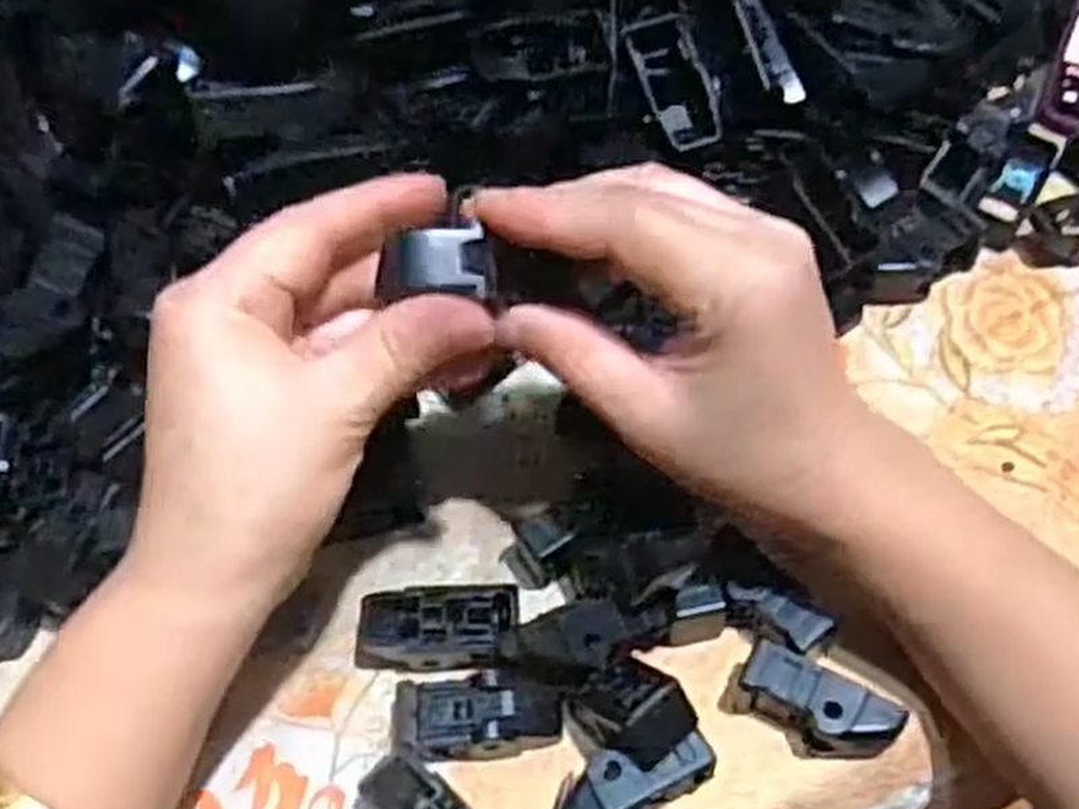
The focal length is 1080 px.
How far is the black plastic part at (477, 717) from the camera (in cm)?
33.0
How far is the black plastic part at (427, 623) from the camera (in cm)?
34.6
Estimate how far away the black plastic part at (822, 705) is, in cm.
32.9
